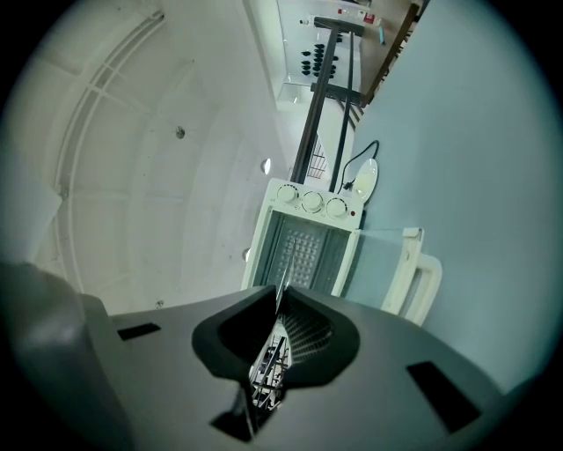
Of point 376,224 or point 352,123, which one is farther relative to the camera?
point 352,123

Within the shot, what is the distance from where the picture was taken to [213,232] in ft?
12.632

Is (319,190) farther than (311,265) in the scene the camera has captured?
No

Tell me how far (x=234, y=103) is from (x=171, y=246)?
3765 millimetres

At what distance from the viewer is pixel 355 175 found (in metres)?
0.443

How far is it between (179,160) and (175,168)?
196 mm

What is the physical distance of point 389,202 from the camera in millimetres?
232

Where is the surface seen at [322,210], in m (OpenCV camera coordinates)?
(0.095, -0.031, 0.310)

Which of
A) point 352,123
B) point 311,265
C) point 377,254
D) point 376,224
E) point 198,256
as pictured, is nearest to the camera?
point 377,254

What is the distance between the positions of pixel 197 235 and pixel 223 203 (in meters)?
1.275

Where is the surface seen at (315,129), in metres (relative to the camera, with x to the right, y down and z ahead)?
(0.193, -0.560, 0.679)

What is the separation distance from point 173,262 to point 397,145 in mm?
3906

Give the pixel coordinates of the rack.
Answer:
(268, 370)

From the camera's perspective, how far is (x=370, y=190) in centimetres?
30.4

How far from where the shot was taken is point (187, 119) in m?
1.982

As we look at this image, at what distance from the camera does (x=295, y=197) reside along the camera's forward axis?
31.5 cm

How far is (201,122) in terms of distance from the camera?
2315 millimetres

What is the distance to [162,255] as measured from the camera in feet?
7.517
